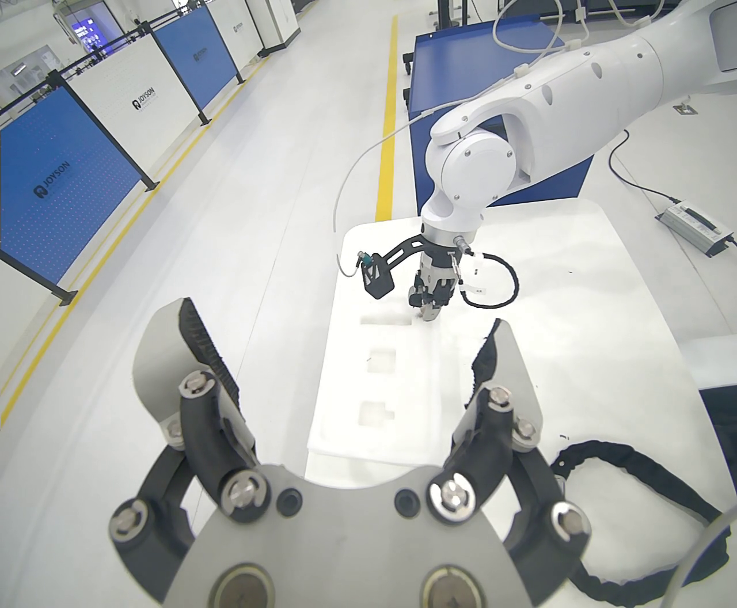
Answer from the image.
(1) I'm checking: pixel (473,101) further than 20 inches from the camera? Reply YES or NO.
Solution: NO
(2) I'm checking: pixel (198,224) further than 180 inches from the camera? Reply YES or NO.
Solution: NO
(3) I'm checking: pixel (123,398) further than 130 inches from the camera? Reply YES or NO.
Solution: NO
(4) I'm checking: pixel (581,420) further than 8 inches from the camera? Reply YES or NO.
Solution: YES
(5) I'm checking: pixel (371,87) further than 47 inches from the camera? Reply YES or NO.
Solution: YES
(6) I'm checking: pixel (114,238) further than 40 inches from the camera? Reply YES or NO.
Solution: YES
